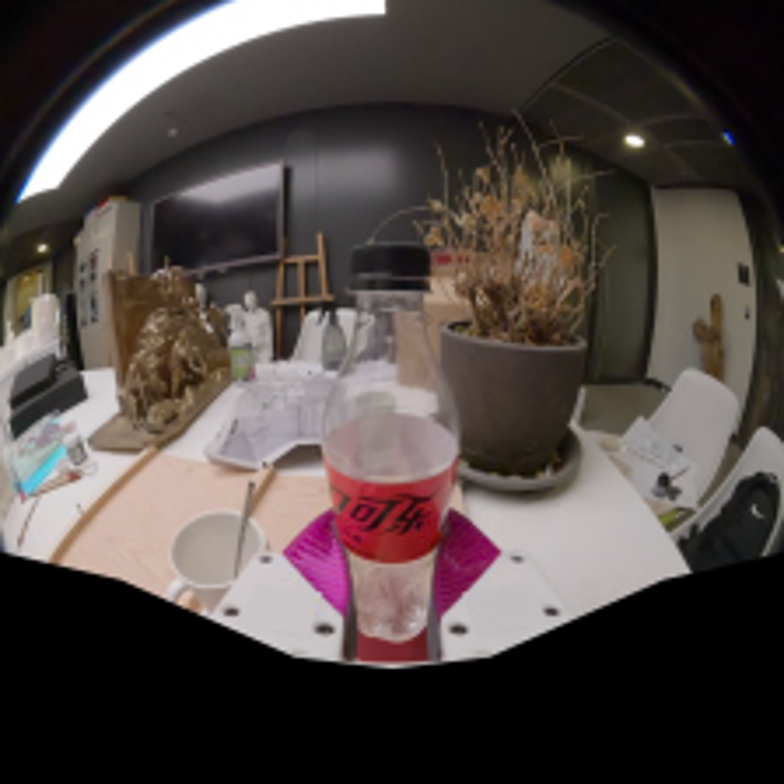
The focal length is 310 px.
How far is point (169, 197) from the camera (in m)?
1.81
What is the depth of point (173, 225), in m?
1.93
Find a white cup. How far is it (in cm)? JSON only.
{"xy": [201, 558], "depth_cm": 20.2}
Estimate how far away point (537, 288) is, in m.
0.35
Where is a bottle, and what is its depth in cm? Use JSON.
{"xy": [390, 442], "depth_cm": 8.9}
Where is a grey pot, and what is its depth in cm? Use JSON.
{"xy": [516, 404], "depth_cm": 34.7}
